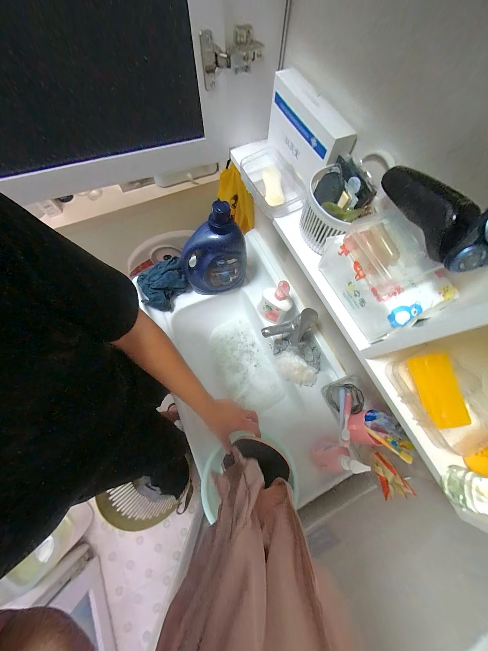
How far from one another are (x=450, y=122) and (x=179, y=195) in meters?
0.864

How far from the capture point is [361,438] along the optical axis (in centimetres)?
47.8

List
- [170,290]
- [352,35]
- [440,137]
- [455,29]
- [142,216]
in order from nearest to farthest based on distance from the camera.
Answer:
[352,35] < [455,29] < [440,137] < [170,290] < [142,216]

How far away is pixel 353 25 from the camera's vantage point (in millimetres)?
208

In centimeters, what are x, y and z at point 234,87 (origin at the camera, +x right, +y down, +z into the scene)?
(-1.5, -38.7, 33.7)

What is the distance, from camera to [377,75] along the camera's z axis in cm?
27.2

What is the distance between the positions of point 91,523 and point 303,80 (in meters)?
1.841

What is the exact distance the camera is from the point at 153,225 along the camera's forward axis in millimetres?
1024

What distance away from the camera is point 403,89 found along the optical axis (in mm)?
300

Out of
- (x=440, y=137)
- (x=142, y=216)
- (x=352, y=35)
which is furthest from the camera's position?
(x=142, y=216)

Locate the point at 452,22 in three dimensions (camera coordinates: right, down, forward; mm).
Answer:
(247, -359, 246)

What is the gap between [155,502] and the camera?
1.051 meters

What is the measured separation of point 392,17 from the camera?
0.690 feet

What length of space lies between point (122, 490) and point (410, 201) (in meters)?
1.465

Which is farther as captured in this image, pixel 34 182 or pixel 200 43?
pixel 34 182

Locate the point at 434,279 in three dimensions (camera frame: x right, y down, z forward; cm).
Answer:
(23.8, -5.7, 26.0)

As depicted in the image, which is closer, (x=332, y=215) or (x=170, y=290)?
(x=332, y=215)

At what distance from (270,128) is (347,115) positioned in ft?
0.456

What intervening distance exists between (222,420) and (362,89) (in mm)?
616

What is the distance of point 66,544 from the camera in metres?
0.876

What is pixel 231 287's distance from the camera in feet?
2.322

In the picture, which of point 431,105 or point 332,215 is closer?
point 332,215

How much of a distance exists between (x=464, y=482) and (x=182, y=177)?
1034 millimetres
